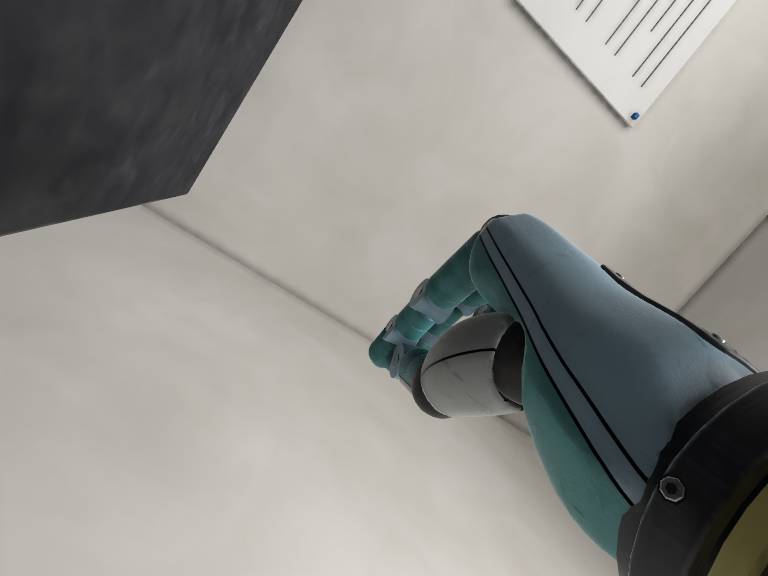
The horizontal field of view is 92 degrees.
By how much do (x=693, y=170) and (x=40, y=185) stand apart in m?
2.067

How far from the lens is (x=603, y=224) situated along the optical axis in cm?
157.6

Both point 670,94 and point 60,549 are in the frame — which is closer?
point 60,549

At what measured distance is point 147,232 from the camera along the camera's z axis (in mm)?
1134

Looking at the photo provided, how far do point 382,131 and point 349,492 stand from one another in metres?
1.136

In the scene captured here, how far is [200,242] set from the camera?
4.360ft

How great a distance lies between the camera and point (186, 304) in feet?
3.065

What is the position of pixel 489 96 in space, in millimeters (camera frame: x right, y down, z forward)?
(384, -696, 1343)

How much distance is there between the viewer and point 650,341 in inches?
2.76

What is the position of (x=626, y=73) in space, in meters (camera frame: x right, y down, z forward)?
(0.898, -0.794, 1.367)

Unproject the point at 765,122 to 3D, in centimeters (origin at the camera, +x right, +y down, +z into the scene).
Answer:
(159.1, -69.0, 154.0)

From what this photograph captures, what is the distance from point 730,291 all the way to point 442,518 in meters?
1.691

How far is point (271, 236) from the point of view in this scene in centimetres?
138.3

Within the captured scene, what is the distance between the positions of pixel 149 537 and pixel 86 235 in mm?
778

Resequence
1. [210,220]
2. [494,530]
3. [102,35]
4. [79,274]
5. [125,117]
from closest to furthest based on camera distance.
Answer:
[102,35]
[125,117]
[79,274]
[494,530]
[210,220]

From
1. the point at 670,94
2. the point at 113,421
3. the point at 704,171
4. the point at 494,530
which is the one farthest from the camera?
the point at 704,171

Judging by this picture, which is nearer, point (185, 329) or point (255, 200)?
point (185, 329)

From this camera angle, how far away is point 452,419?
4.637ft

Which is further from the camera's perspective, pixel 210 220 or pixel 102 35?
pixel 210 220

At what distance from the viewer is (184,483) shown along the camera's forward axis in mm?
537

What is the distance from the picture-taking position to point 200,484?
1.808 ft

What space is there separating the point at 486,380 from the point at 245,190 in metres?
1.380

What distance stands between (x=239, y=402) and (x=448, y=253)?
1.014 meters
